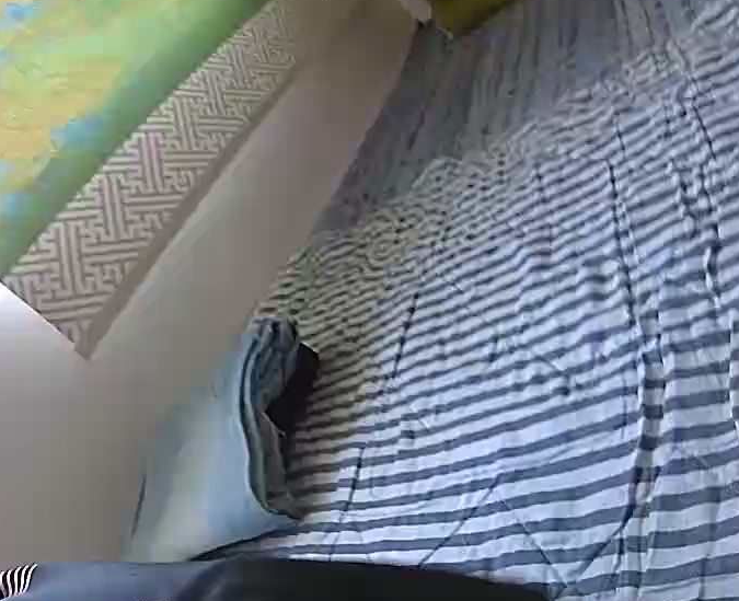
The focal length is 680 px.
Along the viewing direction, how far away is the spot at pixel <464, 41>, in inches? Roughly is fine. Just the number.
56

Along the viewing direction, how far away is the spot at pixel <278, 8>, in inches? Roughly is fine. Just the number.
56

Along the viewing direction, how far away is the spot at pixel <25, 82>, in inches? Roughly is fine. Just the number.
36

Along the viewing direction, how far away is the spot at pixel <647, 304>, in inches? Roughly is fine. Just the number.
18

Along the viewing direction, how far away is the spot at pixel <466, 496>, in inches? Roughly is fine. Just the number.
18

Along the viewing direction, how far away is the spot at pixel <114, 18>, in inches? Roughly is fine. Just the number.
43

